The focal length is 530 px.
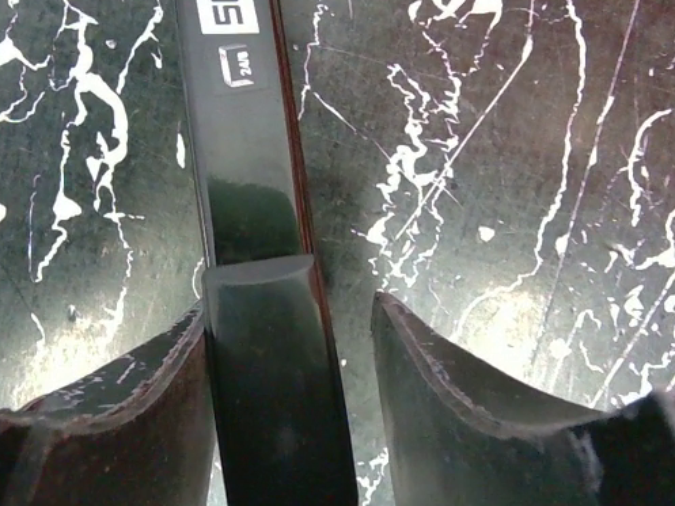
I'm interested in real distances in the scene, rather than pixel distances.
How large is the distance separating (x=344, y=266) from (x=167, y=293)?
0.187ft

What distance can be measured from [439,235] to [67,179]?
0.390ft

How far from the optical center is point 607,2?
0.176 meters

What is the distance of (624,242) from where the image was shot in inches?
7.35

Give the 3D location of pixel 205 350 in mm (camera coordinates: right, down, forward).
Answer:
(-29, 22, 117)

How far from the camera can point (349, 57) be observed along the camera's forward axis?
16.6 centimetres

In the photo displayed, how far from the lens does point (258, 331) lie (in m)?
0.124

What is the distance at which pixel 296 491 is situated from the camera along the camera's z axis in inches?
4.81

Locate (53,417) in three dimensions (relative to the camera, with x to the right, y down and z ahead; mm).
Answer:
(-36, 21, 66)

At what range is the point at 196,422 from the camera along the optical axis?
0.106 m

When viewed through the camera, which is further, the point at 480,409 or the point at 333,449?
the point at 333,449

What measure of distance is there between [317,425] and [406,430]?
0.027m

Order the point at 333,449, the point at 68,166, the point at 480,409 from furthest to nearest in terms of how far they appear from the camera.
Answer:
the point at 68,166, the point at 333,449, the point at 480,409

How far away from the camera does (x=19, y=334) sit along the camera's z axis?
0.161 m

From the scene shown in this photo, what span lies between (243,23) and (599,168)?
0.412 feet

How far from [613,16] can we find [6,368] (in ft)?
0.743

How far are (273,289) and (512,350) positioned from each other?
99 mm

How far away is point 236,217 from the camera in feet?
0.436

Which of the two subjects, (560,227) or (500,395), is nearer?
(500,395)

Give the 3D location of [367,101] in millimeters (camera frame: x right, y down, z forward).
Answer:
(9, -48, 168)

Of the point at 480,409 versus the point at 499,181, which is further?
the point at 499,181

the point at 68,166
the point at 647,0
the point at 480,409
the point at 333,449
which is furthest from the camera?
the point at 647,0

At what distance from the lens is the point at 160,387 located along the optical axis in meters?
0.083
